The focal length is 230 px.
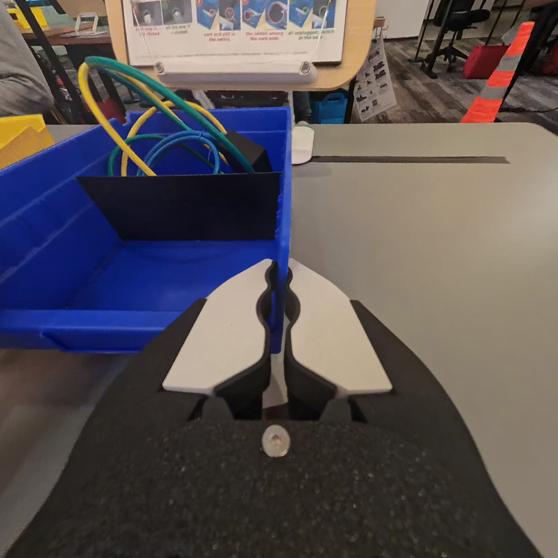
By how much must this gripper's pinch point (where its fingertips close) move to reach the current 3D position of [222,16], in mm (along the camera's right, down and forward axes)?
(-69, -315, 146)

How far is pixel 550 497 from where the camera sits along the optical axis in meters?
0.14

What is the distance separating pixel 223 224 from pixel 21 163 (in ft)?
0.52

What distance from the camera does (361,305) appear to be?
93 millimetres

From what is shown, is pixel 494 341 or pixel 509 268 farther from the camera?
pixel 509 268

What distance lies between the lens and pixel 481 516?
0.04 meters

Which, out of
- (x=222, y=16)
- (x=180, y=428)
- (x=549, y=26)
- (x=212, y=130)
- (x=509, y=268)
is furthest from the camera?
(x=549, y=26)

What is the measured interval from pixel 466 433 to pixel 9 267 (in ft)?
0.90

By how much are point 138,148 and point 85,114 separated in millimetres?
887

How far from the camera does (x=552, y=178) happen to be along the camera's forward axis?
35.1 cm

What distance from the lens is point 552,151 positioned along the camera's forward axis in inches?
15.81

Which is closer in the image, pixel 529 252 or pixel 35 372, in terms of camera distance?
pixel 35 372

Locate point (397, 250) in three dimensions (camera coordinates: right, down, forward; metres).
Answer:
(0.137, -0.033, 0.271)

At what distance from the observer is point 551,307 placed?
0.22m

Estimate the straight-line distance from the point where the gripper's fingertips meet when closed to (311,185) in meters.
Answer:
0.27

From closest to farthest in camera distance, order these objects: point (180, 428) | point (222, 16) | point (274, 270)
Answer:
point (180, 428) → point (274, 270) → point (222, 16)

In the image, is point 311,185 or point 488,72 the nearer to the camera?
point 311,185

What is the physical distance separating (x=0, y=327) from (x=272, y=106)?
173.9cm

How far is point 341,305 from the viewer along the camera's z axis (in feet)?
0.30

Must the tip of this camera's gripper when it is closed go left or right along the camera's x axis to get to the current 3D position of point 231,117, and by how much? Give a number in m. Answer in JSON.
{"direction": "left", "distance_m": 0.059}

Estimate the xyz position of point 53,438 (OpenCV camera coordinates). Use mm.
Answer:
(-160, 113, 166)

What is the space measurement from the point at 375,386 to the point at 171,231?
0.847 ft

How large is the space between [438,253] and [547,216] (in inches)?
6.72

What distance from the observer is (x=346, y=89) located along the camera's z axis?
2.13 metres

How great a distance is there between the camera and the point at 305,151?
1.415 feet

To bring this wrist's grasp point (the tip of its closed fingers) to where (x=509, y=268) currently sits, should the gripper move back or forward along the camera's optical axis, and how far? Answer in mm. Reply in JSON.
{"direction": "forward", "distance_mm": 105}

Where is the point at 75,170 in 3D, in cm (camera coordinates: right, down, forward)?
(-19.6, -10.5, 22.6)
